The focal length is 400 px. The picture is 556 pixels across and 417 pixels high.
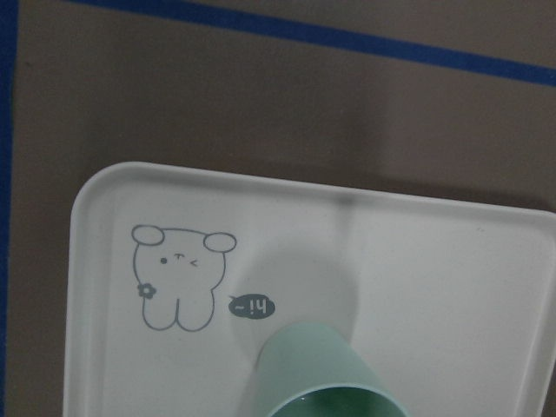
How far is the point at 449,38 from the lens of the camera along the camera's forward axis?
0.233 meters

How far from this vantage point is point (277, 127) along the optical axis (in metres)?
0.232

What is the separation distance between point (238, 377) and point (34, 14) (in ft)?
0.778

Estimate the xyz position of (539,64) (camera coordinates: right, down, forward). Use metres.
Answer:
(0.159, -0.086, 0.242)

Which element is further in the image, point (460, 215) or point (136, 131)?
point (460, 215)

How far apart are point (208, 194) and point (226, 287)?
59 mm

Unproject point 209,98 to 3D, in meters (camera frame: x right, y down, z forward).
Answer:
(-0.038, -0.061, 0.225)

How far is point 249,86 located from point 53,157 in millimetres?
116

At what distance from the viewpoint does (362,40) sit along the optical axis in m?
0.228

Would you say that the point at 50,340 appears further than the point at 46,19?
Yes

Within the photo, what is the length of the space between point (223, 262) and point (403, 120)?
0.450 feet

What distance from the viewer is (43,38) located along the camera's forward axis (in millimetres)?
210

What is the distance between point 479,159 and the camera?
0.248 meters

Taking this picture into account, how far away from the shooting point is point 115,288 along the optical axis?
0.236 metres

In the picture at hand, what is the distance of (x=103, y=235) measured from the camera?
0.754 feet

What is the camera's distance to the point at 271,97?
0.750 feet

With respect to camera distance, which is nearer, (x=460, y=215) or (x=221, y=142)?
(x=221, y=142)

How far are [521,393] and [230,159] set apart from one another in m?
0.259

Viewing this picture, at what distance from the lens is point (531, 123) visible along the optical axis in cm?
24.8

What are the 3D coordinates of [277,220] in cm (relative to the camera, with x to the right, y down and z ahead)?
(0.0, 0.8, 24.0)

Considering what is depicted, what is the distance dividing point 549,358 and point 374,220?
16.5 centimetres
